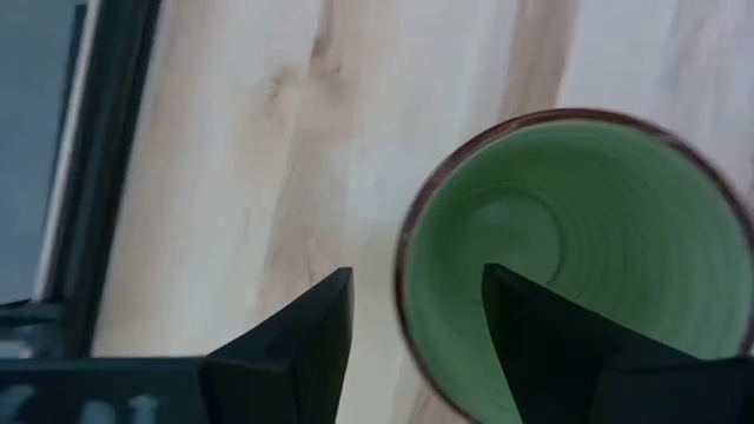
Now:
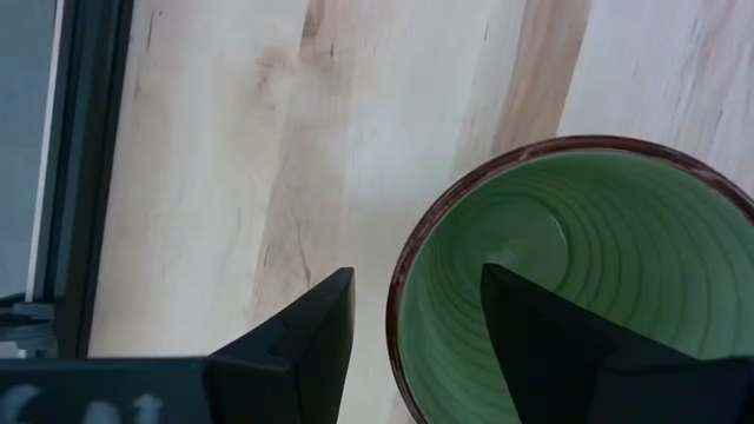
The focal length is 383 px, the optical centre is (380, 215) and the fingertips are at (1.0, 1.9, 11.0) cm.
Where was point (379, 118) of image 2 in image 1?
[382, 130]
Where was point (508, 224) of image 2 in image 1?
[502, 222]
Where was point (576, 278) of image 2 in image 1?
[567, 275]
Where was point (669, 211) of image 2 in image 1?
[645, 191]
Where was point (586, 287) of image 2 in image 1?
[575, 283]
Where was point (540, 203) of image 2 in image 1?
[531, 197]
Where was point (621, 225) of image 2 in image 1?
[604, 216]
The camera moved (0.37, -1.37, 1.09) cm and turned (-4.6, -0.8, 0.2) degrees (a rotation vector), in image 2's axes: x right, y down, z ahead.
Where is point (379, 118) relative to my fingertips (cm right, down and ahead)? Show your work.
Same point in image 1: (382, 130)
Lens distortion: small
Corrected for the turn = (382, 130) rotated by (4.6, 0.8, -0.2) degrees = (387, 97)
Parallax in y = 97 − 118 = -21 px
Pixels from centre = 97 − 215 = -118 px
Depth = (focal length × move down − pixels from centre × move ahead) / parallax = (383 × (-1.37) − (-118) × 1.09) / (-21) = (-524.71 − (-128.62)) / (-21) = -396.09 / (-21) = 18.9 cm
Right of the camera = (x − centre x) × depth / focal length = (379 − 380) × 18.9 / 383 = 0.0 cm
Down from the camera = (y − centre y) × depth / focal length = (118 − 215) × 18.9 / 383 = -4.8 cm
Offset = (right, down, depth) − fingertips = (0.0, -4.8, 18.9) − (1.0, 1.9, 11.0) = (-1.0, -6.7, 7.9) cm
Between the fingers? no
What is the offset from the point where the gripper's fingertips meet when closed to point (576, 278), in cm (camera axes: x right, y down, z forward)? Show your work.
Same point in image 1: (567, 275)
Lens distortion: small
Corrected for the turn = (567, 275) rotated by (4.6, 0.8, -0.2) degrees = (572, 243)
Parallax in y = 243 − 278 = -35 px
Pixels from centre = 243 − 215 = 28 px
Depth = (focal length × move down − pixels from centre × move ahead) / parallax = (383 × (-1.37) − 28 × 1.09) / (-35) = (-524.71 − 30.52) / (-35) = -555.23 / (-35) = 15.9 cm
Right of the camera = (x − centre x) × depth / focal length = (576 − 380) × 15.9 / 383 = 8.1 cm
Down from the camera = (y − centre y) × depth / focal length = (278 − 215) × 15.9 / 383 = 2.6 cm
Offset = (right, down, depth) − fingertips = (8.1, 2.6, 15.9) − (1.0, 1.9, 11.0) = (7.1, 0.7, 4.9) cm
Between the fingers? no
